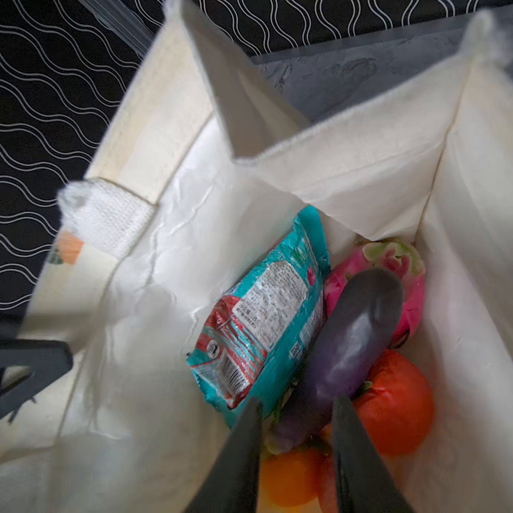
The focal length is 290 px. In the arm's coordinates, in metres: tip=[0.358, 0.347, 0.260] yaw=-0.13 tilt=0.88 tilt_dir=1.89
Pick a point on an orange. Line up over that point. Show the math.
Orange: at (292, 475)
Where the gripper would land: (383, 373)
Gap right in the picture ≈ -0.089 m
Gap up in the picture ≈ -0.082 m
Picture right, in the arm's axes = (cos(yaw), sin(yaw)) = (cos(-0.13), sin(-0.13)) = (0.992, -0.130)
Picture up, in the arm's axes = (-sin(yaw), cos(yaw)) = (0.130, 0.992)
Move = gap right × picture right + gap up × picture up = -0.089 × (0.992, -0.130) + (-0.082) × (0.130, 0.992) = (-0.099, -0.070) m
Goal = tip + move = (0.358, 0.347) + (-0.099, -0.070) = (0.259, 0.277) m
Distance to move = √((-0.099)² + (-0.070)²) = 0.121 m
Already lined up (within 0.02 m)? 0.121 ≥ 0.02, so no
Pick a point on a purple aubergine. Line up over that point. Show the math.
Purple aubergine: at (350, 337)
Where the gripper would land: (383, 373)
Gap right in the picture ≈ -0.016 m
Gap up in the picture ≈ 0.024 m
Picture right, in the arm's axes = (cos(yaw), sin(yaw)) = (cos(-0.13), sin(-0.13)) = (0.992, -0.130)
Picture up, in the arm's axes = (-sin(yaw), cos(yaw)) = (0.130, 0.992)
Move = gap right × picture right + gap up × picture up = -0.016 × (0.992, -0.130) + 0.024 × (0.130, 0.992) = (-0.013, 0.026) m
Goal = tip + move = (0.358, 0.347) + (-0.013, 0.026) = (0.345, 0.373) m
Distance to move = √((-0.013)² + 0.026²) = 0.029 m
Already lined up (within 0.02 m)? 0.029 ≥ 0.02, so no
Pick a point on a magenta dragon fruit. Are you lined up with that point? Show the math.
Magenta dragon fruit: at (403, 266)
Where the gripper would land: (383, 373)
Gap right in the picture ≈ 0.021 m
Gap up in the picture ≈ 0.079 m
Picture right, in the arm's axes = (cos(yaw), sin(yaw)) = (cos(-0.13), sin(-0.13)) = (0.992, -0.130)
Picture up, in the arm's axes = (-sin(yaw), cos(yaw)) = (0.130, 0.992)
Move = gap right × picture right + gap up × picture up = 0.021 × (0.992, -0.130) + 0.079 × (0.130, 0.992) = (0.031, 0.076) m
Goal = tip + move = (0.358, 0.347) + (0.031, 0.076) = (0.389, 0.423) m
Distance to move = √(0.031² + 0.076²) = 0.082 m
Lined up (within 0.02 m)? 0.082 ≥ 0.02, so no
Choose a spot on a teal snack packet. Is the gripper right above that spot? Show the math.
Teal snack packet: at (265, 319)
Where the gripper would land: (383, 373)
Gap right in the picture ≈ -0.079 m
Gap up in the picture ≈ 0.037 m
Picture right, in the arm's axes = (cos(yaw), sin(yaw)) = (cos(-0.13), sin(-0.13)) = (0.992, -0.130)
Picture up, in the arm's axes = (-sin(yaw), cos(yaw)) = (0.130, 0.992)
Move = gap right × picture right + gap up × picture up = -0.079 × (0.992, -0.130) + 0.037 × (0.130, 0.992) = (-0.074, 0.047) m
Goal = tip + move = (0.358, 0.347) + (-0.074, 0.047) = (0.284, 0.394) m
Distance to move = √((-0.074)² + 0.047²) = 0.088 m
Lined up (within 0.02 m)? 0.088 ≥ 0.02, so no
